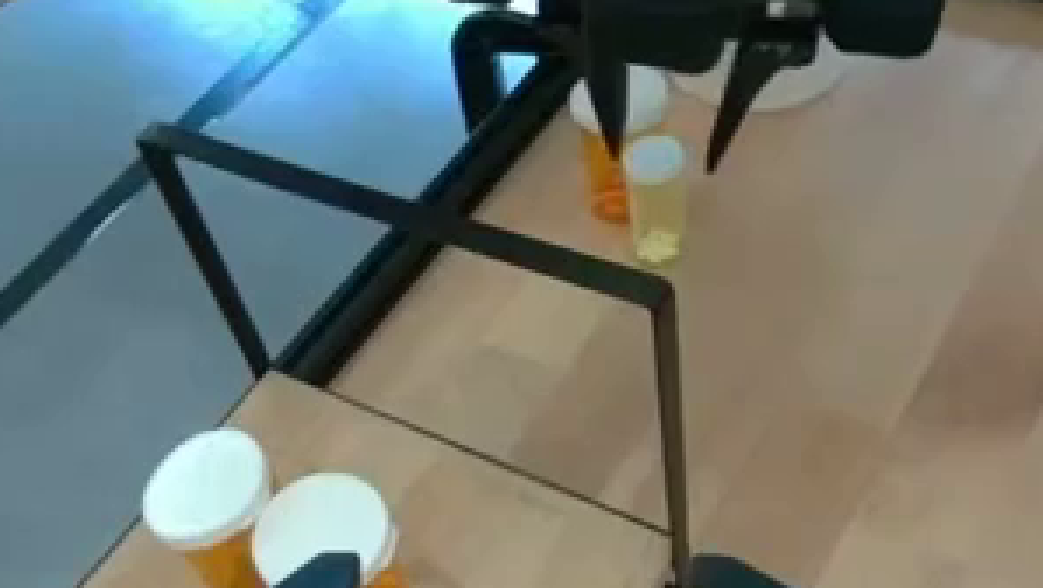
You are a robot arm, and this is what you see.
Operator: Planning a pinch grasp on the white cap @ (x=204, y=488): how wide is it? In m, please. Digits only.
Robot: 0.044
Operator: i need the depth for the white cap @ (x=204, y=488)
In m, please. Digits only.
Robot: 0.379
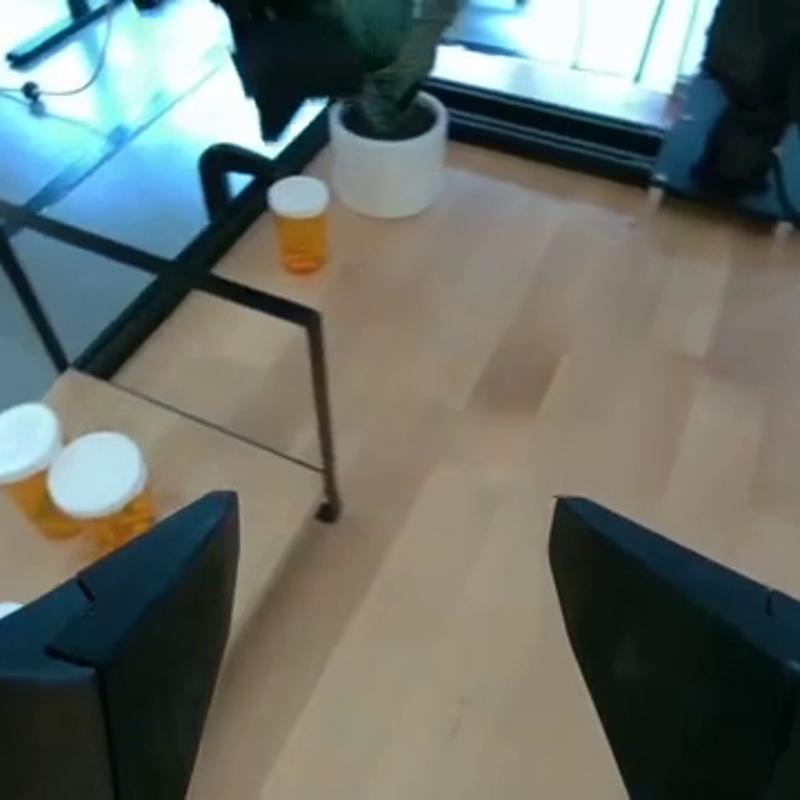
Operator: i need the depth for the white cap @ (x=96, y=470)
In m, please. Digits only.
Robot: 0.349
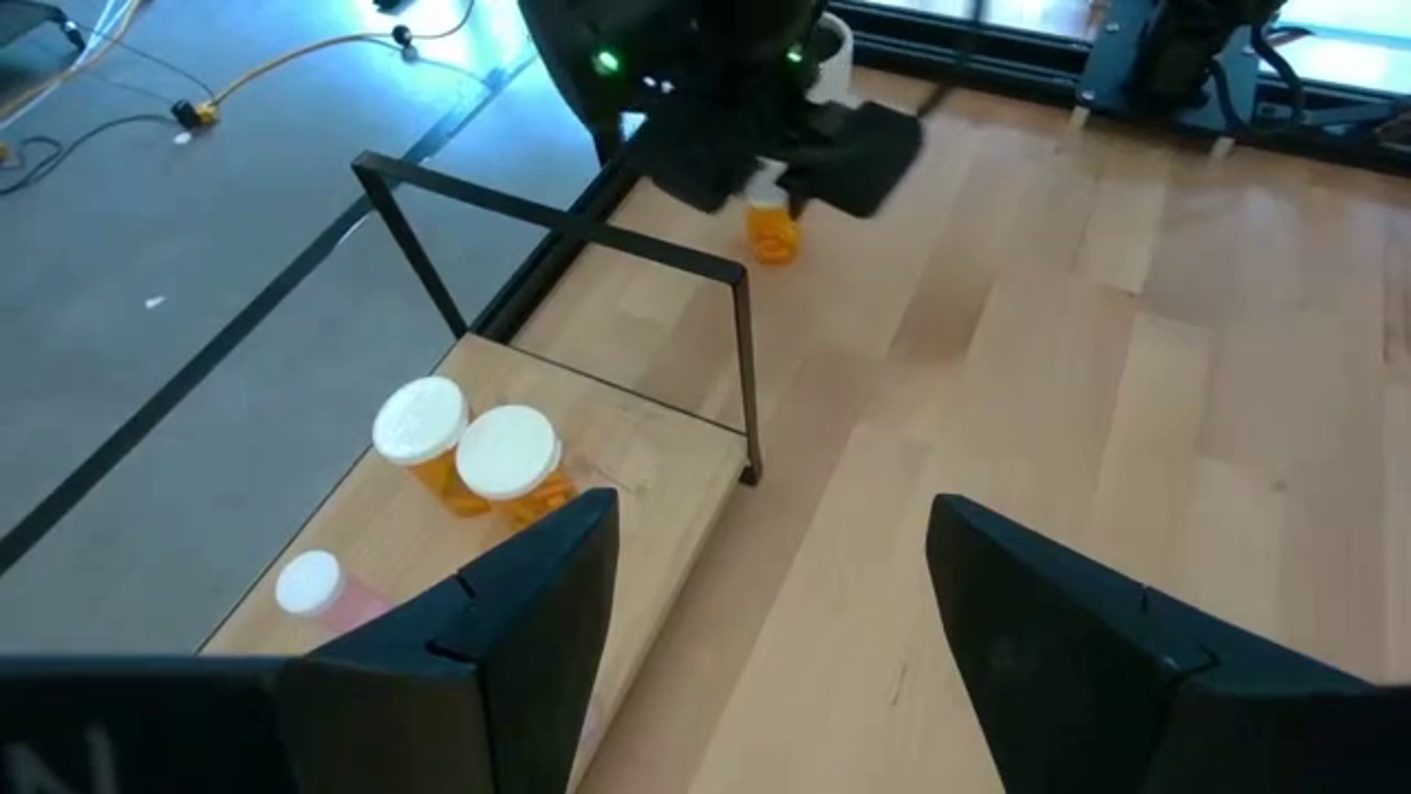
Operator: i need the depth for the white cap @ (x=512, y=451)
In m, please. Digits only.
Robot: 0.320
